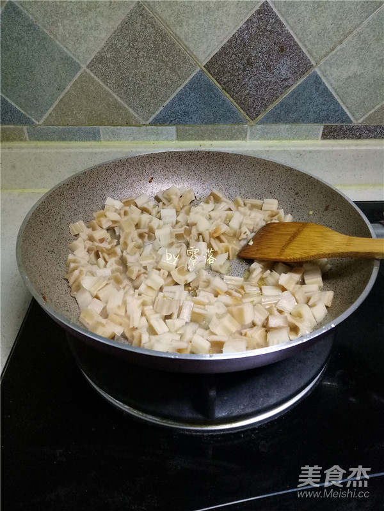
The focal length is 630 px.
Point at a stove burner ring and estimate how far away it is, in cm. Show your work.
Position in the image: (203, 389)
Endpoints: (90, 384), (313, 388)
Size in pixels = √((313 - 90)² + (388 - 384)²) = 223 px
Actual size ≈ 16.9 cm
Distance from the camera = focal length · actual size / size in pixels = 630 · 16.9 / 223 = 47.7 cm
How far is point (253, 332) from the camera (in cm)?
47.2
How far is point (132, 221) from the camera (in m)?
0.57
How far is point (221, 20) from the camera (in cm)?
57.3
